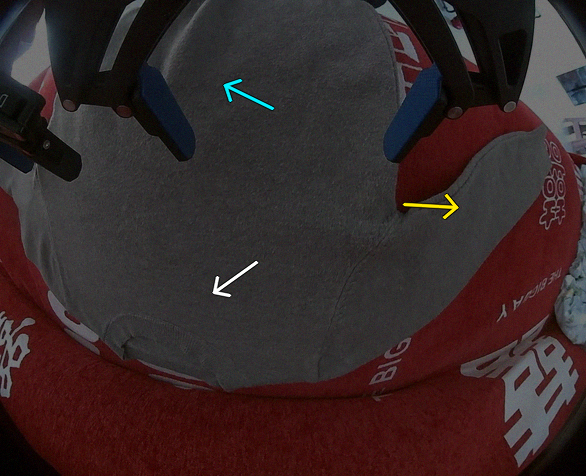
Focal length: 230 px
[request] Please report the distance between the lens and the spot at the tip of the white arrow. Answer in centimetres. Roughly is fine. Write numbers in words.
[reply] seventeen centimetres
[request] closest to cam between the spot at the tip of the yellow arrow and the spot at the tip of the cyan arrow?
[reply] the spot at the tip of the cyan arrow
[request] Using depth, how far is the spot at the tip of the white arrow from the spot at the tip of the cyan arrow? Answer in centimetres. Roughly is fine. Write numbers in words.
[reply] sixteen centimetres
